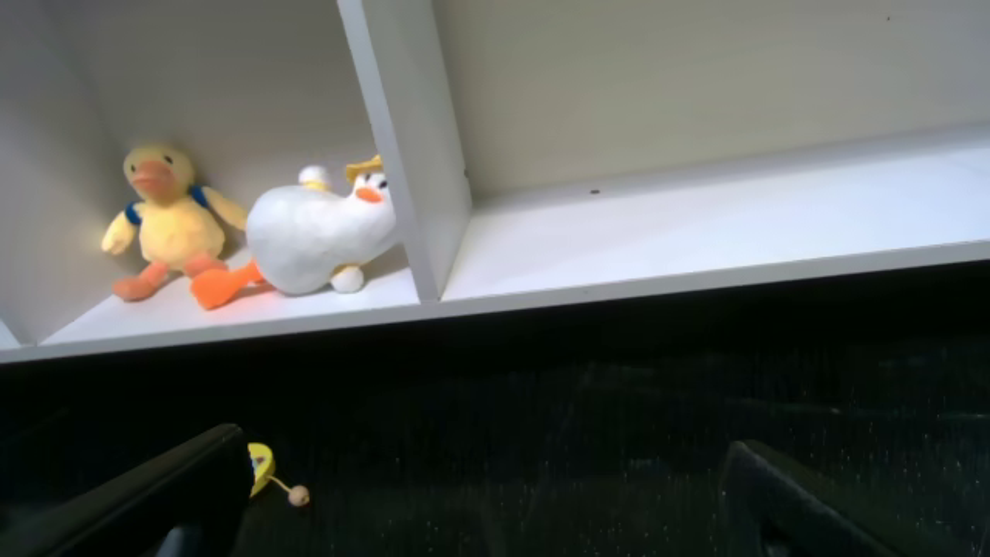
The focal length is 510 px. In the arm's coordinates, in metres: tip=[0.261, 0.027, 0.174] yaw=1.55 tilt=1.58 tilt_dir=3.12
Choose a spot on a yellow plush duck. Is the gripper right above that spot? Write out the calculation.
Yellow plush duck: pixel (180, 237)
Spot straight below the gripper: below the picture
Error right in the picture ~ -0.281 m
Error up in the picture ~ 0.314 m
Picture right, in the arm's axes = (cos(yaw), sin(yaw)) = (cos(1.55), sin(1.55)) = (0.021, 1.000)
Picture up, in the arm's axes = (-sin(yaw), cos(yaw)) = (-1.000, 0.021)
Move = error right * picture right + error up * picture up = -0.281 * (0.021, 1.000) + 0.314 * (-1.000, 0.021) = (-0.320, -0.274) m
Goal = tip + move = (0.261, 0.027) + (-0.320, -0.274) = (-0.059, -0.247) m
Length of the move = sqrt((-0.320)**2 + (-0.274)**2) = 0.421 m
Lined up (within 0.02 m)? 0.421 >= 0.02, so no
